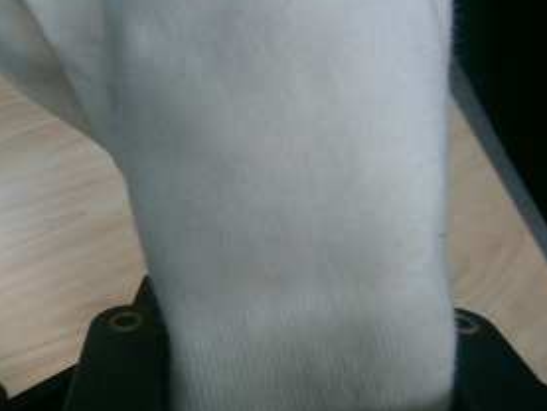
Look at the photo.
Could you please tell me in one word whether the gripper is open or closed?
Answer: Open
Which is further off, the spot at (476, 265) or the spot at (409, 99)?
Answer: the spot at (476, 265)
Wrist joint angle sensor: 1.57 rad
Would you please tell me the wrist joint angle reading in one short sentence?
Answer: The wrist joint angle reads 1.57 rad.
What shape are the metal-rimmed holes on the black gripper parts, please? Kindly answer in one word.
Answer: Round
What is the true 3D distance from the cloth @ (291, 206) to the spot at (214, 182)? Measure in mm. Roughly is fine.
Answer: ~12 mm
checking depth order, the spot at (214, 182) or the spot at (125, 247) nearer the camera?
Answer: the spot at (214, 182)
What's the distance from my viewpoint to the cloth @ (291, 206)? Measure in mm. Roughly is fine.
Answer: ~64 mm
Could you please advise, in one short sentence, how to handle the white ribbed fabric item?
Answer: Pinch a fold of the soft fabric gently and lift it slowly so it doesn't snag.
